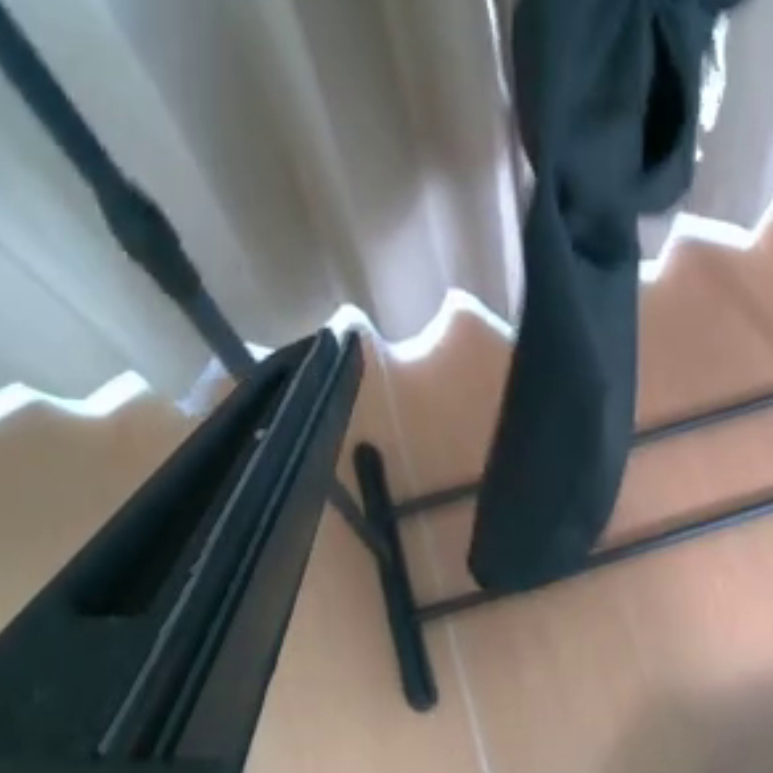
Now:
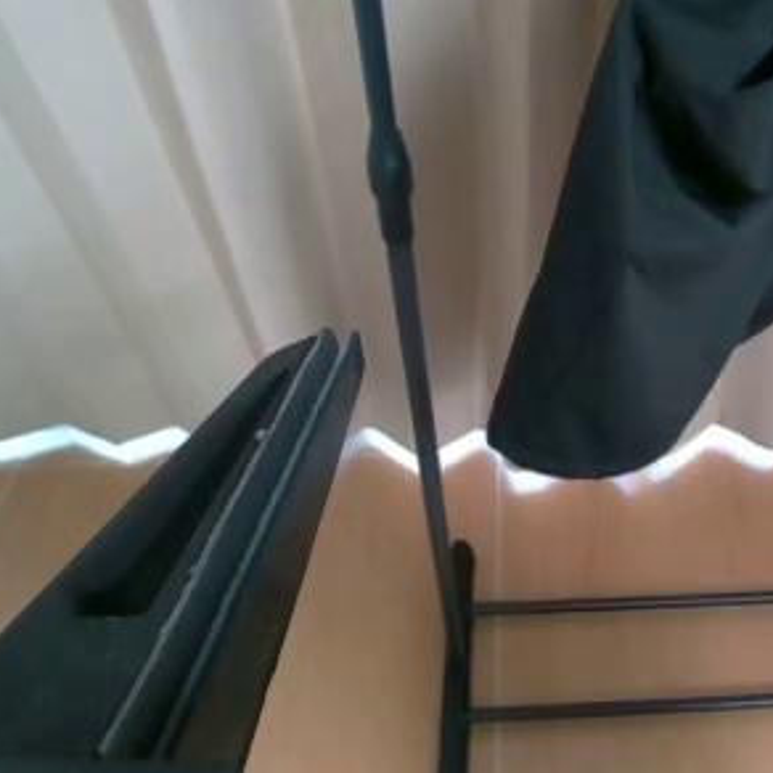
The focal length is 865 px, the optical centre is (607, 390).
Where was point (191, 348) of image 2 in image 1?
out of view
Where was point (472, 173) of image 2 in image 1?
[250, 74]
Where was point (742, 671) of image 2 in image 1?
[663, 505]
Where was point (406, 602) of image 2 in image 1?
[323, 516]
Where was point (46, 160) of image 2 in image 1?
out of view
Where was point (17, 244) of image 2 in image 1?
out of view
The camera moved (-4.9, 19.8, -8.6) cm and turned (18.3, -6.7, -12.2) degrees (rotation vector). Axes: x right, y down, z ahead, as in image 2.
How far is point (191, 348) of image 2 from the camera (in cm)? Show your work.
Match in image 1: out of view, so can't triangulate
Depth by eye ≈ 136.7 cm
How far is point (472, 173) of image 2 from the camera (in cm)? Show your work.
Match in image 1: (250, 74)
Lens distortion: small
Corrected for the turn = (250, 74) rotated by (-18.3, 6.7, 12.2) degrees = (422, 317)
Disparity in y = 317 - 173 = 144 px
Pixels from centre = 317 - 390 = -73 px
Depth = (focal length × move down - pixels from centre × move ahead) / disparity = (865 × 19.8 - (-73) × (-8.6)) / 144 = (17127 - 627.8) / 144 = 16499.2 / 144 = 114.6 cm
